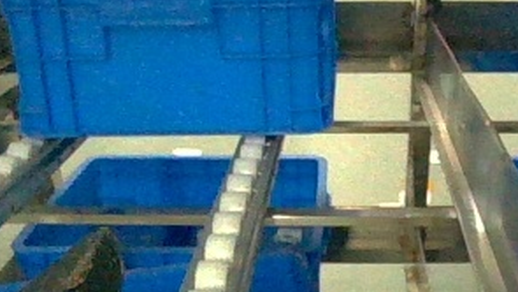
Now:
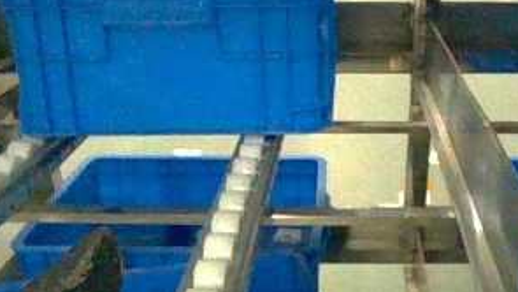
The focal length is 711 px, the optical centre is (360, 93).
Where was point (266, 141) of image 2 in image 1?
[266, 141]
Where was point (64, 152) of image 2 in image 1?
[64, 152]
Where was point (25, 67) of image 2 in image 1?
[25, 68]
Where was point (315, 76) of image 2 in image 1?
[316, 76]
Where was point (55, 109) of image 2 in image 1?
[55, 110]
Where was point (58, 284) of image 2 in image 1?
on the gripper
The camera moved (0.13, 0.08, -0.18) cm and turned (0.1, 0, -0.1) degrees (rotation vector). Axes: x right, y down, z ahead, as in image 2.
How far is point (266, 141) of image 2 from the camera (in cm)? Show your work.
Same point in image 1: (266, 141)
Lens distortion: small
With the camera's turn undone = (266, 141) rotated by (-0.1, 0, 0.1) degrees = (266, 142)
Parallax in y = 142 - 141 = 1 px, too small to triangulate
Depth by eye ≈ 72.9 cm
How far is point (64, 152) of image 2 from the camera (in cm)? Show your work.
Same point in image 1: (64, 152)
Lens distortion: small
With the camera's turn undone = (64, 152) rotated by (-0.1, 0, 0.1) degrees = (64, 153)
Parallax in y = 153 - 152 = 1 px, too small to triangulate
Depth by eye ≈ 76.0 cm
